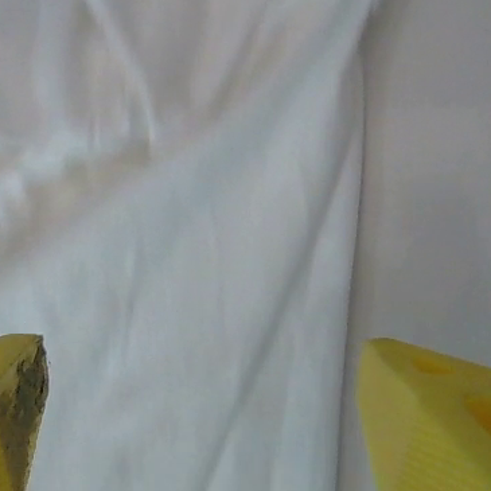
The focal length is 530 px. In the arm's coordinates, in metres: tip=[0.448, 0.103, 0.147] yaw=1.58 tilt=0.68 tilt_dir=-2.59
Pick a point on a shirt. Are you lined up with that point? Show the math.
Shirt: at (145, 186)
Going straight down, the gripper lands at: (323, 287)
Gap right in the picture ≈ -0.081 m
Gap up in the picture ≈ 0.042 m
Picture right, in the arm's axes = (cos(yaw), sin(yaw)) = (cos(1.58), sin(1.58)) = (-0.009, 1.000)
Picture up, in the arm's axes = (-sin(yaw), cos(yaw)) = (-1.000, -0.009)
Move = gap right · picture right + gap up · picture up = -0.081 · (-0.009, 1.000) + 0.042 · (-1.000, -0.009) = (-0.041, -0.081) m
Goal = tip + move = (0.448, 0.103) + (-0.041, -0.081) = (0.407, 0.022) m
Distance to move = √((-0.041)² + (-0.081)²) = 0.091 m
Lined up (within 0.02 m)? 0.091 ≥ 0.02, so no
